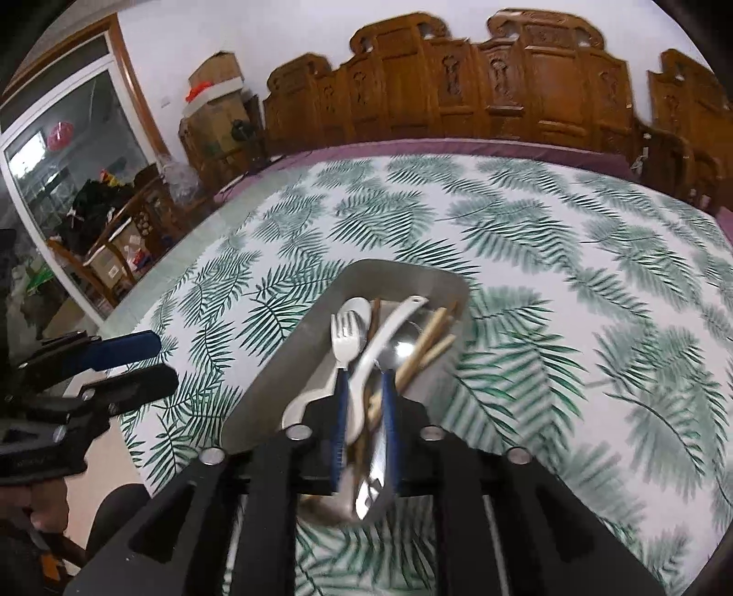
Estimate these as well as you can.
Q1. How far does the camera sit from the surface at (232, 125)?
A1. Depth: 145.9 centimetres.

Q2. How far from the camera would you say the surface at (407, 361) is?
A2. Its depth is about 21.7 centimetres.

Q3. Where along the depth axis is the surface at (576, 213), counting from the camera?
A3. Looks like 31.7 centimetres.

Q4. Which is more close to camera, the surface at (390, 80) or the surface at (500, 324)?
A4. Looks like the surface at (500, 324).

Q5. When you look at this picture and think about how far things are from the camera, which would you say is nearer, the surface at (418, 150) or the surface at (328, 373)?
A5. It's the surface at (328, 373).

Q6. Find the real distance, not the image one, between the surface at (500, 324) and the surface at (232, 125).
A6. 202.8 centimetres

